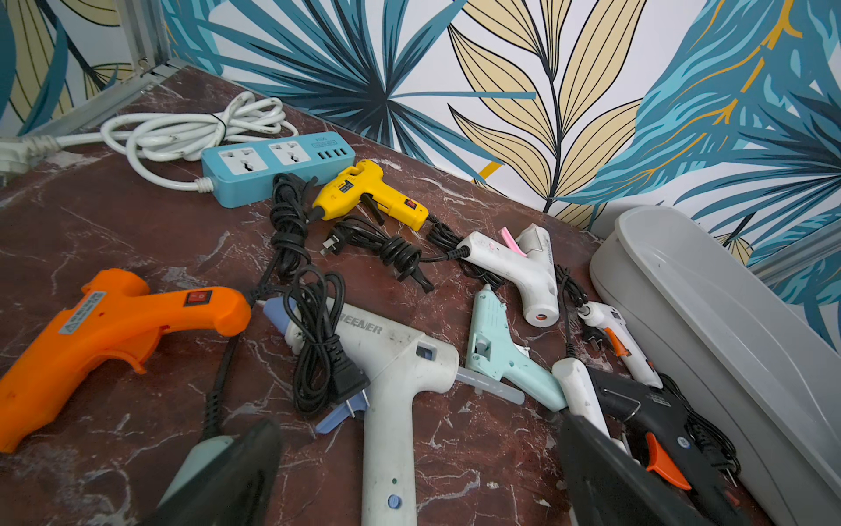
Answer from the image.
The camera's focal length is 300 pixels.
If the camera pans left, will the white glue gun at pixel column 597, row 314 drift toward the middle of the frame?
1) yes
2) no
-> 2
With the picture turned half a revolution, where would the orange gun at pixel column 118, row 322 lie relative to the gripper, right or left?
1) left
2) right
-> 2
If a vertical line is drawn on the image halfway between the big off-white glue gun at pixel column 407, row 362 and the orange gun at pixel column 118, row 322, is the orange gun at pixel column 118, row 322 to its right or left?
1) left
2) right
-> 1
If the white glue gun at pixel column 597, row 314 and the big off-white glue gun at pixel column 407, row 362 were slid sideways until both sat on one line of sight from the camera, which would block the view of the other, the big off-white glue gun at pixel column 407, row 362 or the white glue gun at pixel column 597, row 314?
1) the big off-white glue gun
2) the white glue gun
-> 1
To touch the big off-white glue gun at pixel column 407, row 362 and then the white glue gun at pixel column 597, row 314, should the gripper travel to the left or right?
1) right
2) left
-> 1
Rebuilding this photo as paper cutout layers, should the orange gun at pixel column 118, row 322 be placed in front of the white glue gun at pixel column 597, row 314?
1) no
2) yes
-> 2
